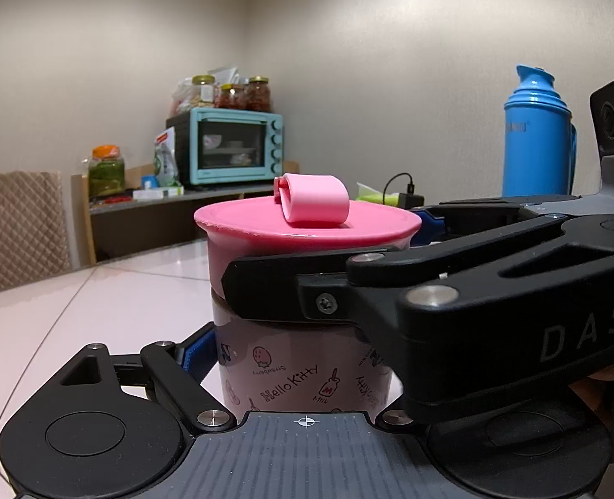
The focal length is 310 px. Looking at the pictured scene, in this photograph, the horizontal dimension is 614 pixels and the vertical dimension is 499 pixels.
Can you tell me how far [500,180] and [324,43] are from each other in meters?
0.84

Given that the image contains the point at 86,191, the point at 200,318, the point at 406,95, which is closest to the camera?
the point at 200,318

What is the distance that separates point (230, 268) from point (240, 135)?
1.19 meters

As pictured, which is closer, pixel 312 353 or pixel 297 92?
pixel 312 353

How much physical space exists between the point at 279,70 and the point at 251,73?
0.642 ft

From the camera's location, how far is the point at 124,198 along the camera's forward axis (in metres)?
0.86

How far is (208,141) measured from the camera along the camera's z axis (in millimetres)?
1067

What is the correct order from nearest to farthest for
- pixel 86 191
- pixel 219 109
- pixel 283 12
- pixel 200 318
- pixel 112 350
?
pixel 112 350
pixel 200 318
pixel 86 191
pixel 219 109
pixel 283 12

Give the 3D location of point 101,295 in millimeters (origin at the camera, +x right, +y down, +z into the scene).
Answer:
(-256, 58, 327)

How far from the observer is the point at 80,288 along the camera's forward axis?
341 millimetres

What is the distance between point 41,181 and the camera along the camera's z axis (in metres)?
0.74

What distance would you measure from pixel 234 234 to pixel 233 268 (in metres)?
0.01

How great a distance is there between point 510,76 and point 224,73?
110.1cm

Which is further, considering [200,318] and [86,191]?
[86,191]

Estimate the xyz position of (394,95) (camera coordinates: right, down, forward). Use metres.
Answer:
(0.296, -0.521, 0.947)

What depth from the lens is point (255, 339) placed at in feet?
0.32

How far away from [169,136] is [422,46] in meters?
0.94

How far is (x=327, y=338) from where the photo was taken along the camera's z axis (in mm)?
93

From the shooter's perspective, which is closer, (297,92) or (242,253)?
(242,253)

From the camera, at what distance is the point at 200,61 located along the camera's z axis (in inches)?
46.79

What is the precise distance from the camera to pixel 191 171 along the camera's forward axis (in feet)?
3.38

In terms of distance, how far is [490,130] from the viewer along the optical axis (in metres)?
0.77

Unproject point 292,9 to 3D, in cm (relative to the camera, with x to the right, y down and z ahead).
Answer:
(-6.3, -108.3, 110.9)
